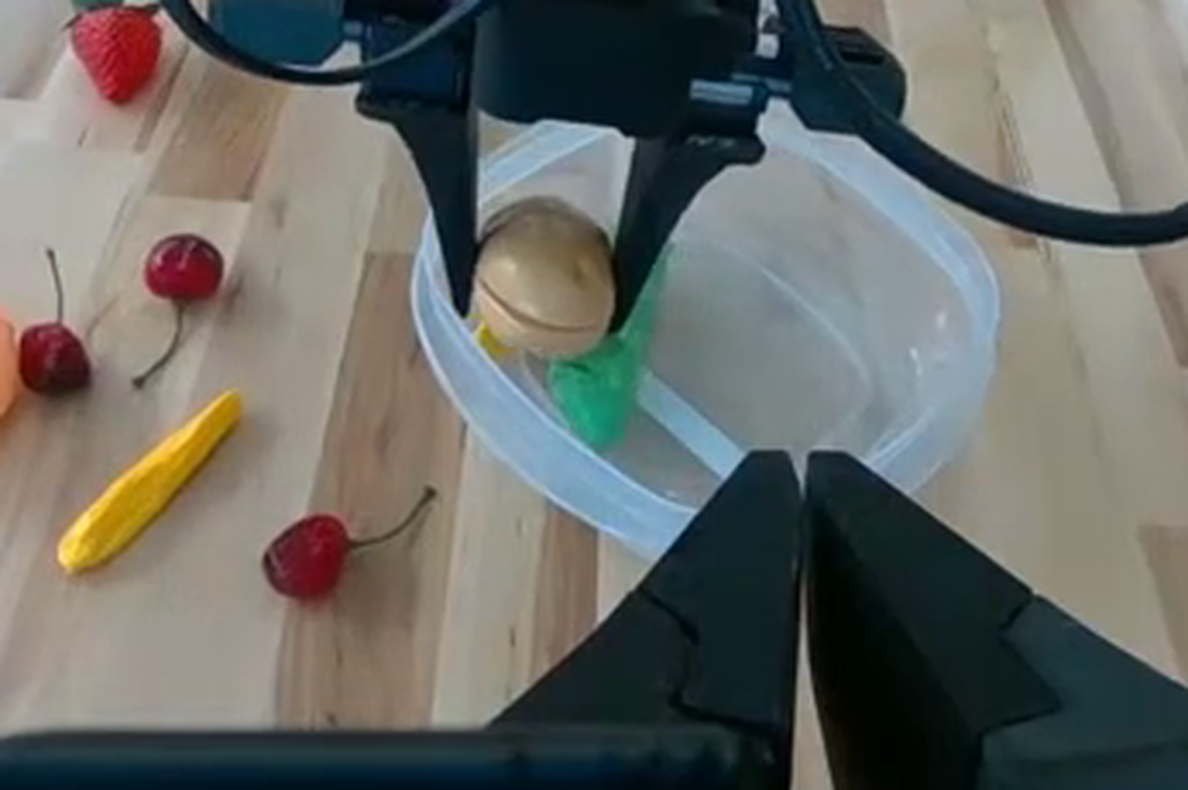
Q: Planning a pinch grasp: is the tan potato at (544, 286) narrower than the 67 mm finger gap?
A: Yes.
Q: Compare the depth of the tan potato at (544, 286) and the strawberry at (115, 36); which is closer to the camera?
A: tan potato
